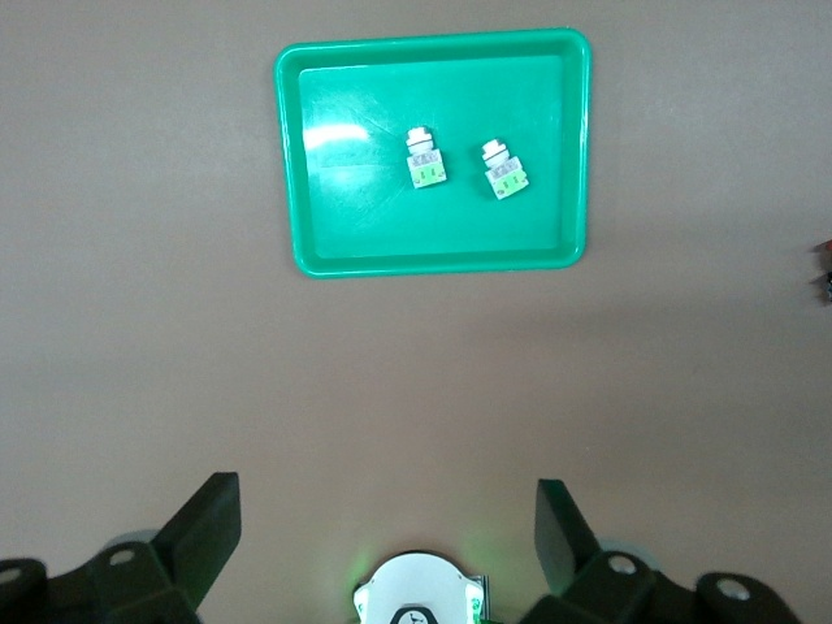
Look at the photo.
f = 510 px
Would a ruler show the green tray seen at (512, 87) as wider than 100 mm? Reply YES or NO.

YES

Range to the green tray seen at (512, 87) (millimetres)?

~557 mm

